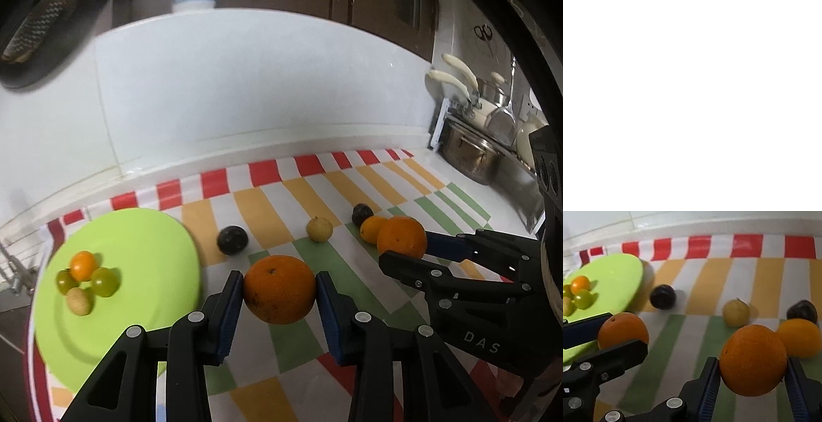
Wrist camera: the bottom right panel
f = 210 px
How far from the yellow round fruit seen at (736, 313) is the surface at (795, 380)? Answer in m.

about 0.104 m

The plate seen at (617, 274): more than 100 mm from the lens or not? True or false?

true

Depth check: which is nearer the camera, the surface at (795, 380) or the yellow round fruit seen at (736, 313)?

the surface at (795, 380)

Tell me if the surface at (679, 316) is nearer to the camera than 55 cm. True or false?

true

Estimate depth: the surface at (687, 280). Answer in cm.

about 27.0 cm

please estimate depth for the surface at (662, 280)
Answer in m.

about 0.287 m

